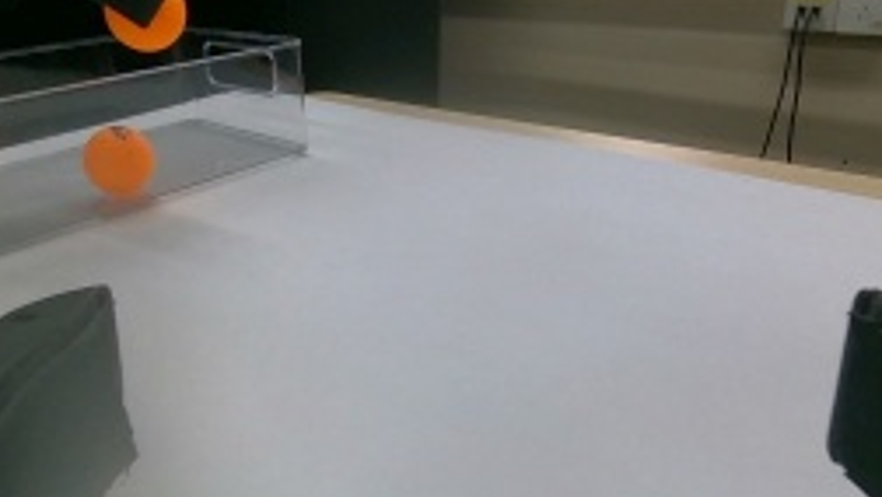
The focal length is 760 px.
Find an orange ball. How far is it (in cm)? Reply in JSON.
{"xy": [120, 155], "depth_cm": 42.1}
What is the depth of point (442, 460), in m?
0.229
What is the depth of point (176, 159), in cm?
45.2
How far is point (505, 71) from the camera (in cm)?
188.6
